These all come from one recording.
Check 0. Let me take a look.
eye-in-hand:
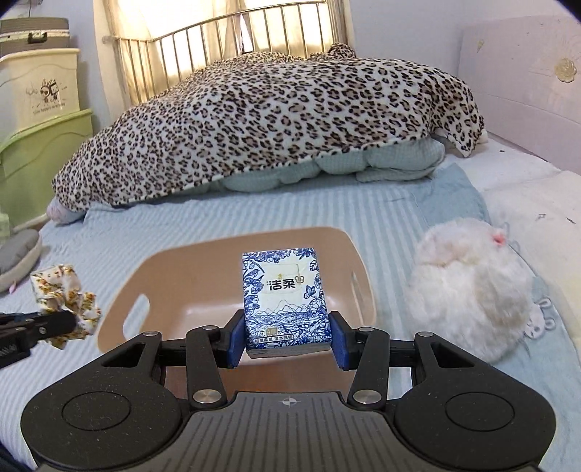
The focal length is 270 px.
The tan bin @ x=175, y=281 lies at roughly 40.6 cm from the camera.
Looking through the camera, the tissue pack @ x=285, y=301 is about 13.5 cm away.
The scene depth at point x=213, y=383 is 6.3 cm.
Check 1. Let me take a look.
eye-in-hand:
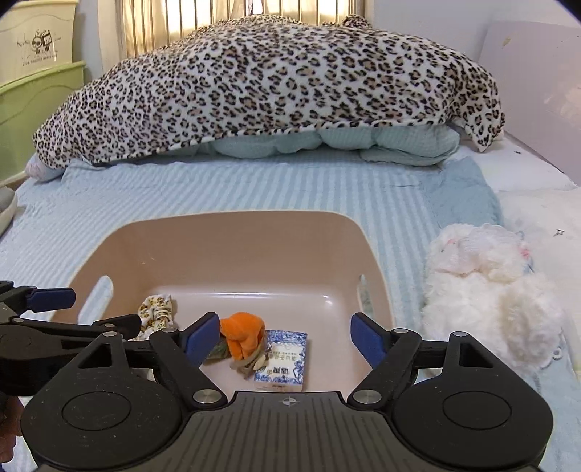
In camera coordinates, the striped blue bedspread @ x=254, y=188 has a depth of 57.9 cm.
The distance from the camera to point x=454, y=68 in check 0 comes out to 95.0 cm.
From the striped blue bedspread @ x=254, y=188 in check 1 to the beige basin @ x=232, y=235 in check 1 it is 29.7 cm.
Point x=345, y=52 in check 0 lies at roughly 104.6 cm from the camera.
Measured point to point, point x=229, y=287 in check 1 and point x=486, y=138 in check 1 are 73.1 cm apart.
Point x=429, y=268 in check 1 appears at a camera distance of 30.6 cm.
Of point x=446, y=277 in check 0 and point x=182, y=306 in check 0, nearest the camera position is point x=446, y=277 in check 0.
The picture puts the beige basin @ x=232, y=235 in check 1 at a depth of 30.9 cm.
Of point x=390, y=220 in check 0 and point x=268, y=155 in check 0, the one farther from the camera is point x=268, y=155 in check 0.
